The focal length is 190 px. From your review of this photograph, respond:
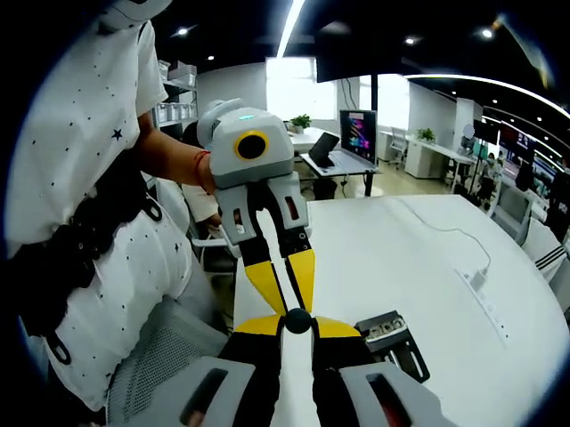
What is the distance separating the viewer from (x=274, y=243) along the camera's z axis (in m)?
0.509

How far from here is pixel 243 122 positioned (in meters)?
0.124

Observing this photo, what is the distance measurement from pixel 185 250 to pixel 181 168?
0.420 feet

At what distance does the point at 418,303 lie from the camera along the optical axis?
0.319 m

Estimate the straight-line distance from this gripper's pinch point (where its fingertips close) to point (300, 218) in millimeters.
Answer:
76

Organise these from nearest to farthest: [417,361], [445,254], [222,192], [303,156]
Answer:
[222,192]
[417,361]
[445,254]
[303,156]

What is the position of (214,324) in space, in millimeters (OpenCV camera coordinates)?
(-157, 193, 313)

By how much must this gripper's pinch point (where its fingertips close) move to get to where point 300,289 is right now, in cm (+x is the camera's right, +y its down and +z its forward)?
(0.1, -1.6, 0.7)

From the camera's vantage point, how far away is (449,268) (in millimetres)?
385

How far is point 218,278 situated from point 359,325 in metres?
1.196

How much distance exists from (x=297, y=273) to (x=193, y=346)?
23.6 centimetres

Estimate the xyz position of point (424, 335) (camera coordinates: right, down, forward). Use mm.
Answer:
(253, 212, 255)

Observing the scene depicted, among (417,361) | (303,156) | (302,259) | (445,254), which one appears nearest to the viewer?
(302,259)

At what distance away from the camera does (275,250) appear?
0.484 meters

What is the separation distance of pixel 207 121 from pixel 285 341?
333 millimetres

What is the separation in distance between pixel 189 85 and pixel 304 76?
265.8 centimetres

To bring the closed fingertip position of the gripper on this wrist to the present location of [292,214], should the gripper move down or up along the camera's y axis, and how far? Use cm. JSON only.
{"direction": "up", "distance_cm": 7.2}

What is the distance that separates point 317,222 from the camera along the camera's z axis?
1.924ft

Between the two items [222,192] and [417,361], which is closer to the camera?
[222,192]

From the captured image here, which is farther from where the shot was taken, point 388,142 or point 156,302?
point 388,142

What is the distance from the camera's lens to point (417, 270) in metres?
0.397

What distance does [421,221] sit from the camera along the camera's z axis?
57.8cm

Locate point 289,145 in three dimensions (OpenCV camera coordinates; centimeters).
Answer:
(-0.3, -7.0, 15.2)

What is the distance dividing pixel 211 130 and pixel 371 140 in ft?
2.342

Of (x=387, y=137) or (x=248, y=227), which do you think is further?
(x=387, y=137)

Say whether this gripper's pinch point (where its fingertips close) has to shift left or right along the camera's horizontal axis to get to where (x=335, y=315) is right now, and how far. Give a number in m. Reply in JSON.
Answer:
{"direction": "right", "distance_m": 0.075}

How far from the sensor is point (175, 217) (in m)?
0.722
